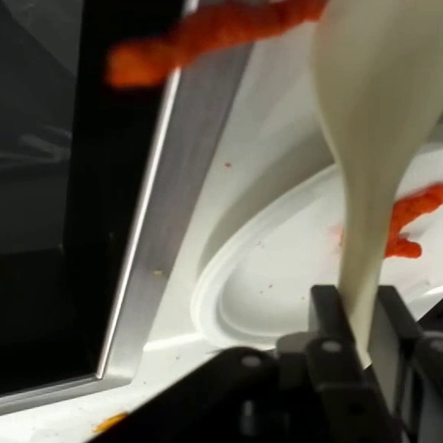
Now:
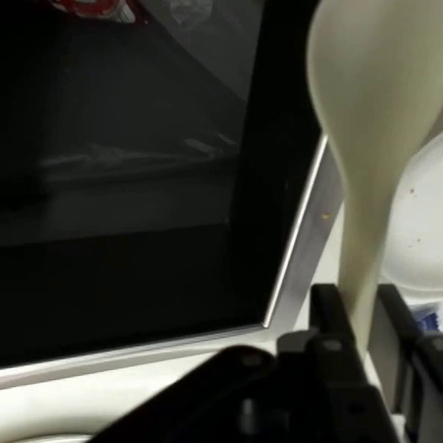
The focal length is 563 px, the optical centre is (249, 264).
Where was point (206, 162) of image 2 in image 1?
[51, 163]
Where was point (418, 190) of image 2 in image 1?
[267, 243]
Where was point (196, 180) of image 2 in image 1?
[39, 182]
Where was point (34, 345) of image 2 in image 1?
out of view
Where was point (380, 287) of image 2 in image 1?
on the gripper
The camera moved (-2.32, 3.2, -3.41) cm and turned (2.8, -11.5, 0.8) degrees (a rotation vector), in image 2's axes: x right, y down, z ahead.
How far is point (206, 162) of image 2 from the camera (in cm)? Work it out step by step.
In image 1: (51, 163)
Lens distortion: small
With the camera's turn undone = (51, 163) rotated by (-2.8, 11.5, -0.8) degrees = (171, 197)
Shift in x = 171 - 206 = -35 px
Pixels from centre = 171 - 249 = -78 px
Depth = (focal length · move right - pixels from centre · move ahead) / shift = (563 · (-2.32) - (-78) · (-3.41)) / (-35) = (-1306.16 - 265.98) / (-35) = -1572.14 / (-35) = 44.9 cm
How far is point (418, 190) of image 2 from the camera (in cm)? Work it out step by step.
In image 1: (267, 243)
Lens distortion: small
With the camera's turn undone = (267, 243) rotated by (-2.8, 11.5, -0.8) degrees = (382, 269)
Shift in y = 269 - 190 = 79 px
Pixels from centre = 269 - 264 = 5 px
Depth = (focal length · move down - pixels from centre · move ahead) / shift = (563 · 3.2 - 5 · (-3.41)) / 79 = (1801.6 - (-17.05)) / 79 = 1818.65 / 79 = 23.0 cm
